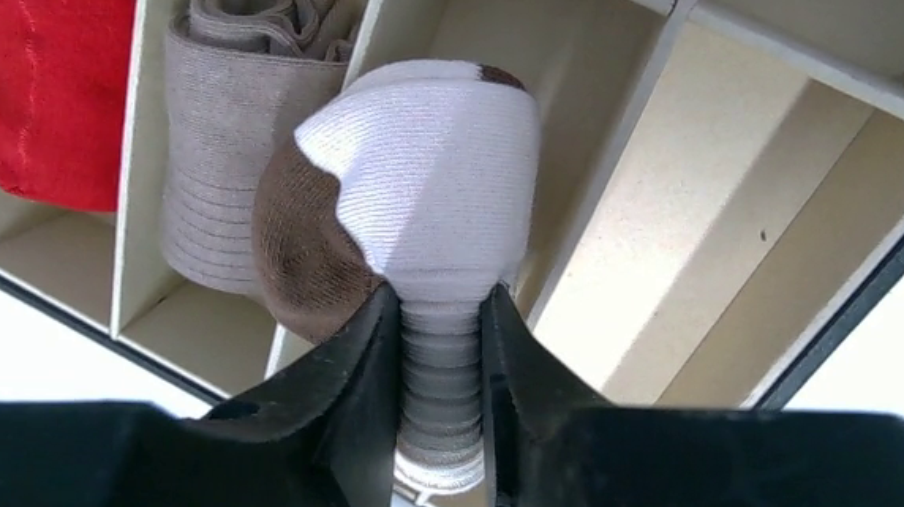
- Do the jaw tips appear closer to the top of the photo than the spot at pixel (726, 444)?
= Yes
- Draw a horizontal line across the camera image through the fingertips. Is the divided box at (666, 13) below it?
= No
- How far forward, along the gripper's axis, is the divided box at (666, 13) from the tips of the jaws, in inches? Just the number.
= 1.1
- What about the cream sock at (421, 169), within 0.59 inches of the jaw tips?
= No
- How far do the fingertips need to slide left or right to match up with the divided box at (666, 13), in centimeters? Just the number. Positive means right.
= 4.4
